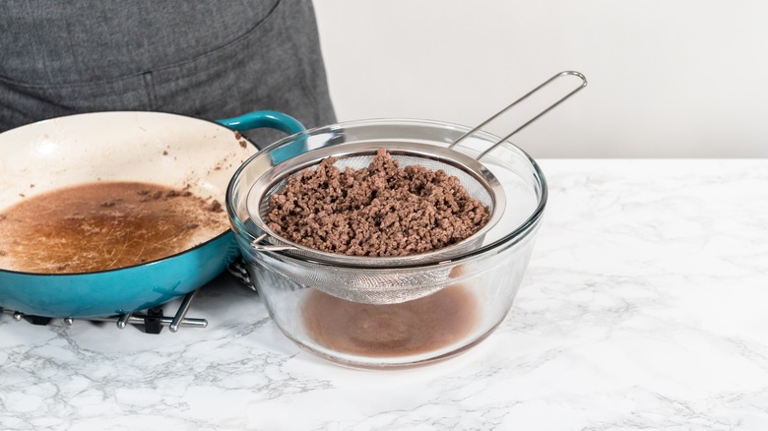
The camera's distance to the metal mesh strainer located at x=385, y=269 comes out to 85.0 centimeters.
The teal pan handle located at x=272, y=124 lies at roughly 110.6 centimeters from the camera.
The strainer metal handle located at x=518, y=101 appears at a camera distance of 95.7 centimeters.
